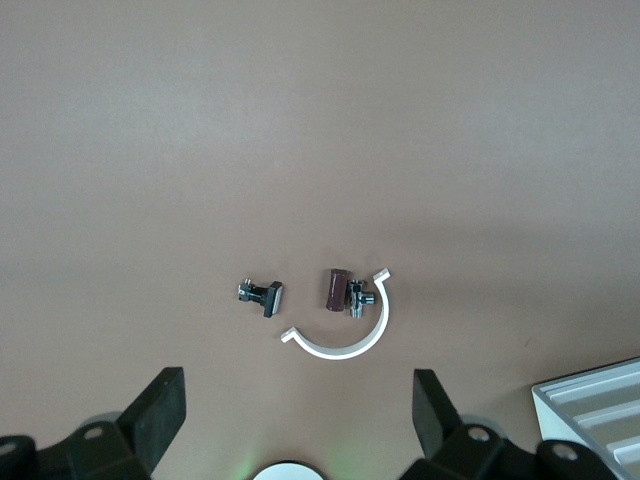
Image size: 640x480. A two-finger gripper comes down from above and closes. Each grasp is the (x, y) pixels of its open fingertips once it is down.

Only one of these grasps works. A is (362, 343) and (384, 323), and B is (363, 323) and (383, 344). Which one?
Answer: B

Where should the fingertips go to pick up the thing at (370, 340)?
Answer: [[351, 333], [366, 357]]

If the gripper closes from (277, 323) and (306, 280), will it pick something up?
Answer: No

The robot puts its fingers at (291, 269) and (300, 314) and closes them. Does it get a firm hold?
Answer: No

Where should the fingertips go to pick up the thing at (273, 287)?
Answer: [[256, 276], [267, 321]]

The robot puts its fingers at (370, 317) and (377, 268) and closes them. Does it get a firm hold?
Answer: No

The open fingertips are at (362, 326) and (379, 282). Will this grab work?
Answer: No

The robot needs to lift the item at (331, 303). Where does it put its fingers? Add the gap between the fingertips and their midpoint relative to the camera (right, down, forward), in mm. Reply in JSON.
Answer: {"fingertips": [[338, 265], [348, 318]], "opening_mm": 90, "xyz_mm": [33, 75, 609]}

